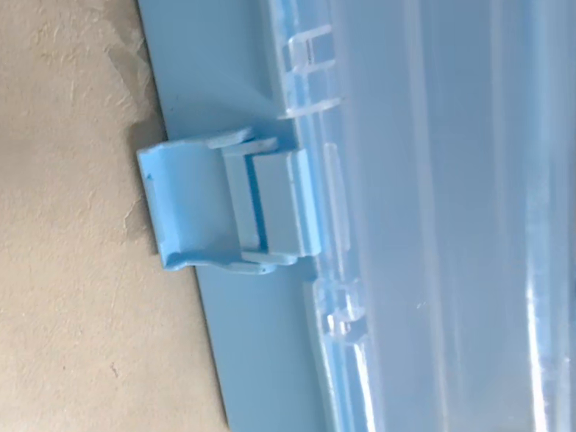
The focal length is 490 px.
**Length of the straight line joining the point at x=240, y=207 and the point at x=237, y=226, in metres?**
0.007 metres

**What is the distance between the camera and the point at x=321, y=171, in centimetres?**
16.0 centimetres

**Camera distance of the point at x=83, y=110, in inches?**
6.9 inches

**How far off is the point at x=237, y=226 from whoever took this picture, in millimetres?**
174 millimetres

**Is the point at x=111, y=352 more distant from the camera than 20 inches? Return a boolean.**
False

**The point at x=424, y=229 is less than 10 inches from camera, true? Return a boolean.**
True

